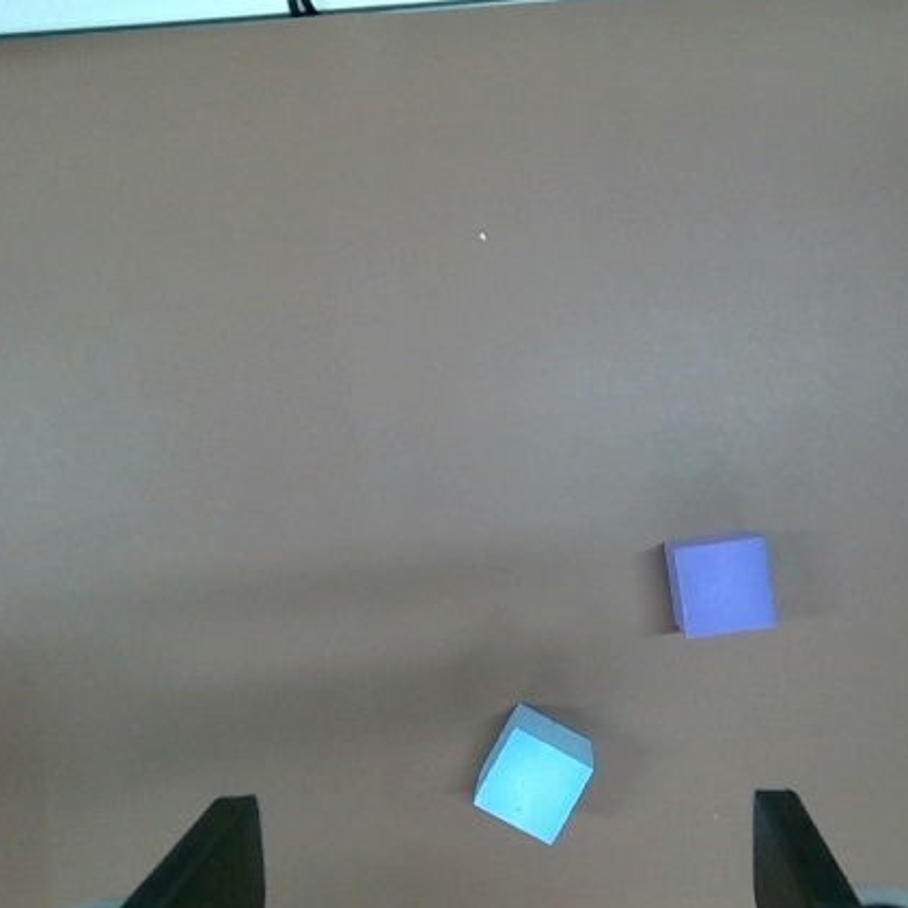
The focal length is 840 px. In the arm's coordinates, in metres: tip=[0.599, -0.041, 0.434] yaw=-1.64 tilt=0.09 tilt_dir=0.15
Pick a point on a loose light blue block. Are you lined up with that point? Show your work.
Loose light blue block: at (531, 775)
Where the gripper would land: (555, 567)
Offset right in the picture ~ -0.017 m
Offset up in the picture ~ -0.132 m
Picture right, in the arm's axes = (cos(yaw), sin(yaw)) = (cos(-1.64), sin(-1.64)) = (-0.069, -0.998)
Picture up, in the arm's axes = (-sin(yaw), cos(yaw)) = (0.998, -0.069)
Move = offset right * picture right + offset up * picture up = -0.017 * (-0.069, -0.998) + (-0.132) * (0.998, -0.069) = (-0.131, 0.026) m
Target = tip + move = (0.599, -0.041) + (-0.131, 0.026) = (0.468, -0.015) m
Length of the move = sqrt((-0.131)**2 + 0.026**2) = 0.134 m
Lined up (within 0.02 m)? 0.134 >= 0.02, so no
